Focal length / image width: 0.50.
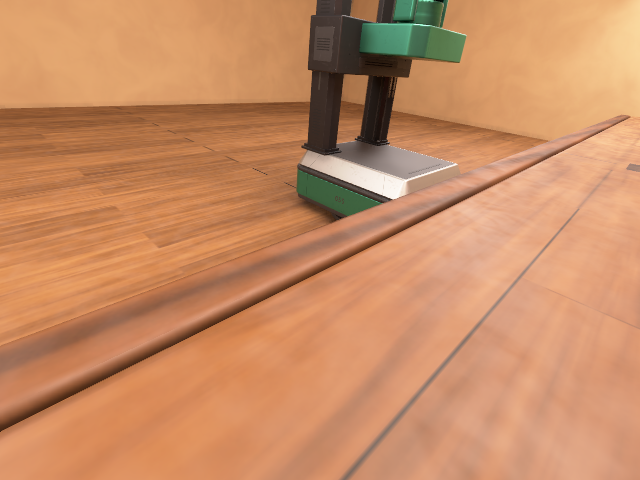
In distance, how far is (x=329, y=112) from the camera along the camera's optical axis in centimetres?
124.8

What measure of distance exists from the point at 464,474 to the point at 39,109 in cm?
381.3

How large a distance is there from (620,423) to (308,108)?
4505mm

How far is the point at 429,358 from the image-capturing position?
0.21m

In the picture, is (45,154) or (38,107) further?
(38,107)

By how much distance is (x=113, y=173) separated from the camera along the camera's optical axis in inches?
64.24

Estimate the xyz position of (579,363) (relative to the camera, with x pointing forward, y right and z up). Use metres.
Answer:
(0.220, 0.172, -0.082)

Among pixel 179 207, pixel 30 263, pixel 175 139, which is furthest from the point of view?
pixel 175 139

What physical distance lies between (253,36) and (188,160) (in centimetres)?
285.5

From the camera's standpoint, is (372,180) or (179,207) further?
(179,207)

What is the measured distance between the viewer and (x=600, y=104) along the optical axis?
3.29 metres

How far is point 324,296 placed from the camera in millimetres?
258

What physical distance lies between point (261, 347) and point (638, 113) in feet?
14.40

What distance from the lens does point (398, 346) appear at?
0.22m

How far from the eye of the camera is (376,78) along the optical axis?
144.3 cm

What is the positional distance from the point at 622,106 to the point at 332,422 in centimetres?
439.9

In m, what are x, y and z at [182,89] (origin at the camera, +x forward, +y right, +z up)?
(3.645, -1.512, 1.655)

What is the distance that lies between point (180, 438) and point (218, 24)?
439.7 centimetres

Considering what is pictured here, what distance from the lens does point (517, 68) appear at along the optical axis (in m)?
3.68

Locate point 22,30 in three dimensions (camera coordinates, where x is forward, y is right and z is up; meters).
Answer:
(2.629, -2.359, 1.661)

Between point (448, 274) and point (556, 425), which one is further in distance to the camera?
point (448, 274)

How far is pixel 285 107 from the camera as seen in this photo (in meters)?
4.20

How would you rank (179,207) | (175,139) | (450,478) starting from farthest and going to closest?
(175,139), (179,207), (450,478)
